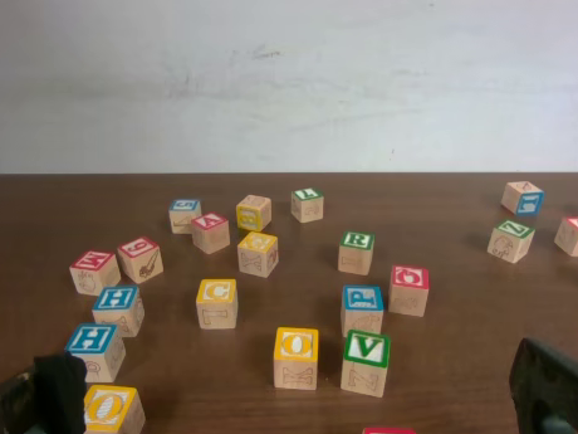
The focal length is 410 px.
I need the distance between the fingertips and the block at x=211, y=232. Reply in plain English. The distance from the fingertips to the block at x=211, y=232 is 346 millimeters.
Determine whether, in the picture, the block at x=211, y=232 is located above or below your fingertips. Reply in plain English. In the picture, the block at x=211, y=232 is above the fingertips.
